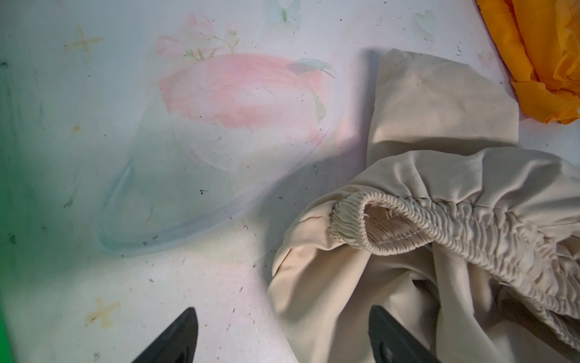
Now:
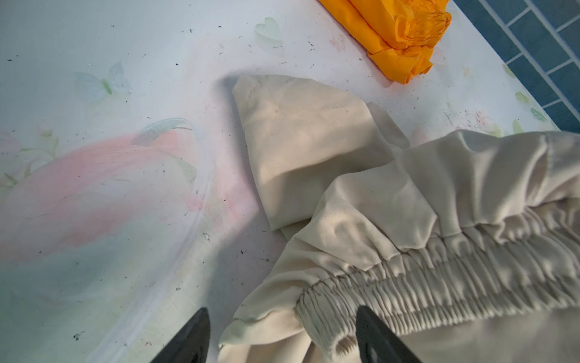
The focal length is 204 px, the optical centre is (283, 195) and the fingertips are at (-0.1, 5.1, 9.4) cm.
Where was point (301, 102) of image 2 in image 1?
[447, 84]
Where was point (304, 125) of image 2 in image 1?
[440, 106]
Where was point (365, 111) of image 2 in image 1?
[515, 115]
